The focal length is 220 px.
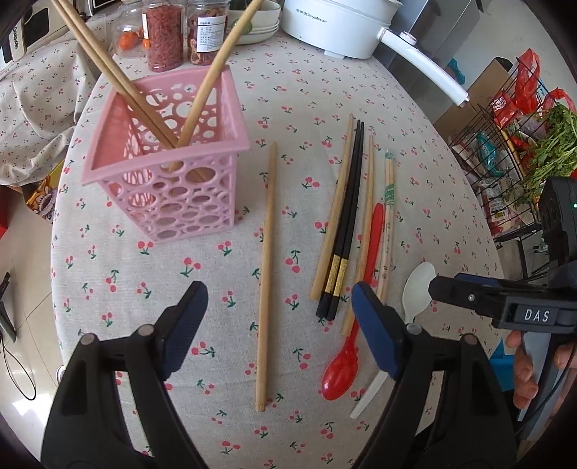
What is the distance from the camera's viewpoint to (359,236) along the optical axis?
0.198 metres

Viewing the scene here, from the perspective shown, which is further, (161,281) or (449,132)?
(449,132)

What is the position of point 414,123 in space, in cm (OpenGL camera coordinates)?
(23.7, 18.0, -30.5)

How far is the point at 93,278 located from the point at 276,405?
178 mm

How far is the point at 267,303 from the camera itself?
0.154m

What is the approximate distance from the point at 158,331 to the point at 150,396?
31mm

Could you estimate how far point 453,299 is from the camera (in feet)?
0.376

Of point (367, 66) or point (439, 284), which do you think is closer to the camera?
point (439, 284)

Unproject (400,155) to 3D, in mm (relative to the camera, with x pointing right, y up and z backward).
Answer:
(167, 97, -259)

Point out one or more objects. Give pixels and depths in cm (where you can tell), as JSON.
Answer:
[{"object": "white electric pot", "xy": [335, 21]}, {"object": "lone wooden chopstick", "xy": [265, 274], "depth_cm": 16.3}]

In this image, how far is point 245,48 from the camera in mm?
287

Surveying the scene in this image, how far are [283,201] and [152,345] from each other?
15.6 centimetres

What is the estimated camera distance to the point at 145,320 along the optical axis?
13.4cm

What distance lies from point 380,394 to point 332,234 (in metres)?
0.156

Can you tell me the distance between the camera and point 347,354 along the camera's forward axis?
14.7cm

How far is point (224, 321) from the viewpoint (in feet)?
0.485

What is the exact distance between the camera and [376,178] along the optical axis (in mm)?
231

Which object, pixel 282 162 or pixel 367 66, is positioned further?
pixel 367 66
